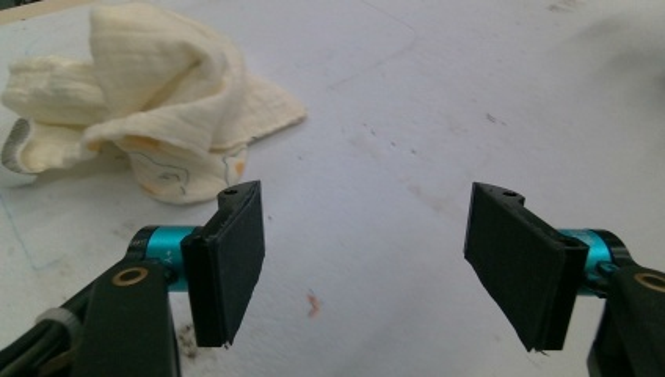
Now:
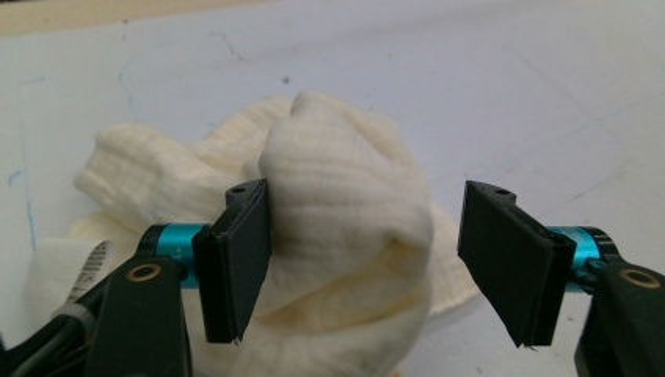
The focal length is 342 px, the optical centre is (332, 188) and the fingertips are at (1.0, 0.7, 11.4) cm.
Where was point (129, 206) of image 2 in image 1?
[37, 93]
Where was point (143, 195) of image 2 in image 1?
[44, 83]
